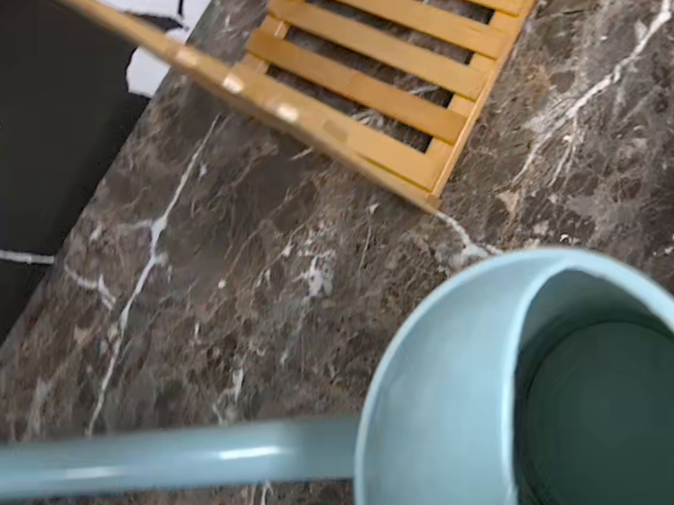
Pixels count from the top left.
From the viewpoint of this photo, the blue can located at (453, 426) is 16 cm away.
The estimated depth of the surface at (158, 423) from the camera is 50 cm.
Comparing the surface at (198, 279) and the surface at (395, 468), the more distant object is the surface at (198, 279).
